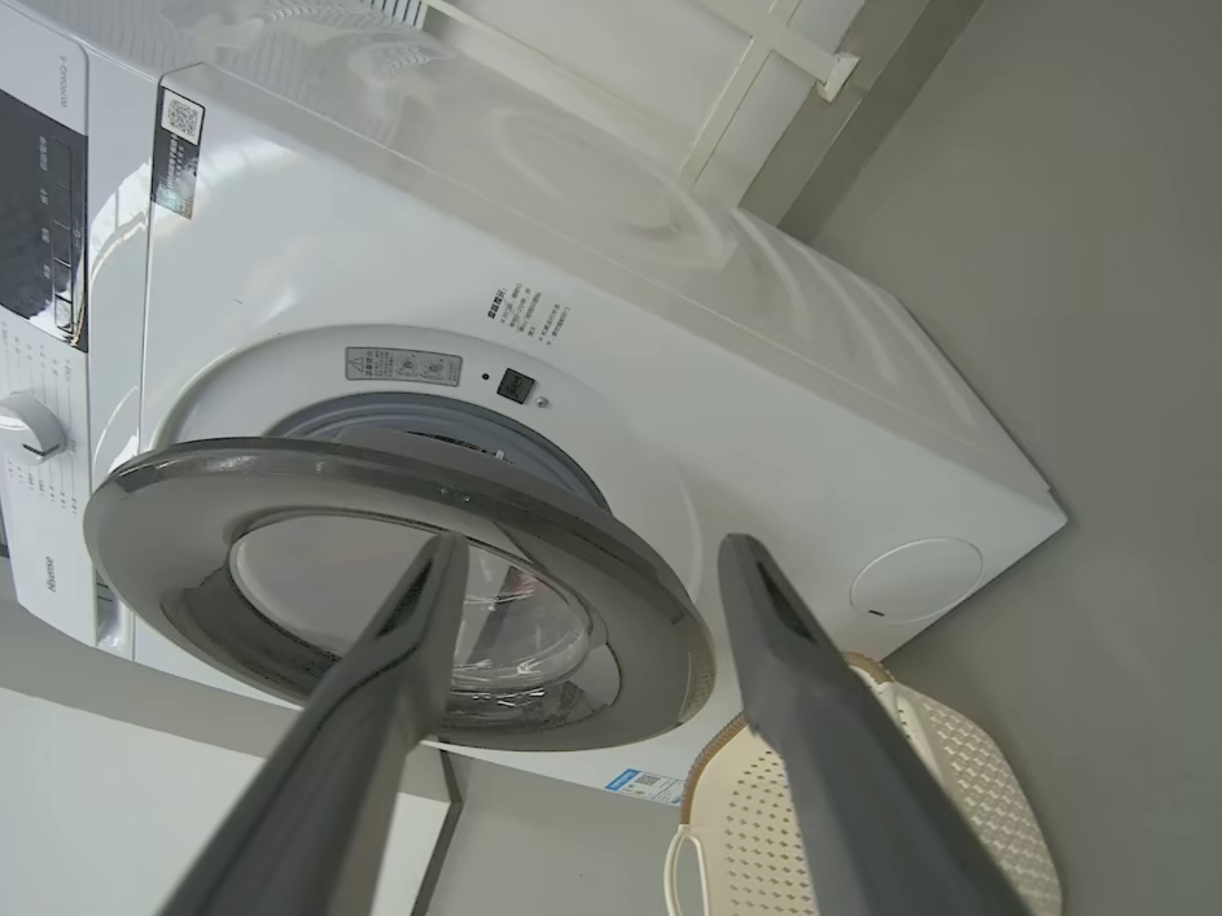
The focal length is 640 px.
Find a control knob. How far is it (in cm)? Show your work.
Location: (23, 423)
Edge pixels: (9, 395), (41, 460)
Apparent size = sqrt((41 - 9)**2 + (460 - 395)**2) = 72 px
Actual size ~ 5.2 cm
Depth = focal length * actual size / apparent size = 640 * 5.2 / 72 = 46.2 cm
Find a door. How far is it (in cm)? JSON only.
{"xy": [652, 591], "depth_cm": 40.6}
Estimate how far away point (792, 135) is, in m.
1.19
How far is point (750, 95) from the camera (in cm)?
118.9
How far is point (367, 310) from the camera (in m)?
0.41
